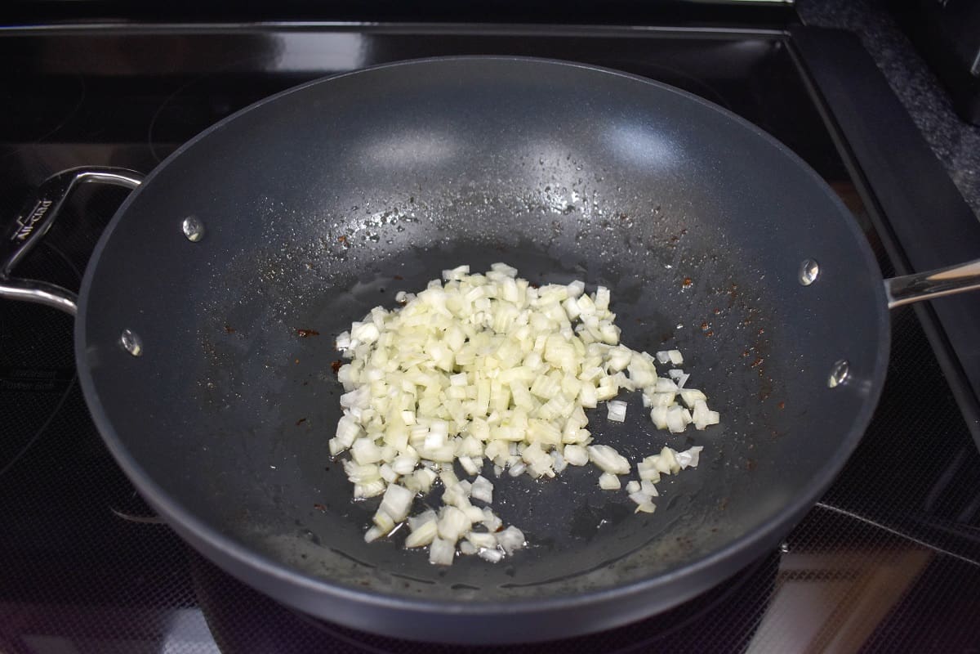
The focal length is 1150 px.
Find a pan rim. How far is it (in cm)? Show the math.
Position in the image: (651, 584)
Edges: (98, 426), (874, 408)
Span in pixels = sqrt((874 - 98)^2 + (426 - 408)^2) = 776 px
Actual span: about 31.0 cm
Depth = focal length * actual span / span in pixels = 1150 * 31.0 / 776 = 45.9 cm
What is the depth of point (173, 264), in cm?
60.3
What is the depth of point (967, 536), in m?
0.538
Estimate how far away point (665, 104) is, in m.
0.657
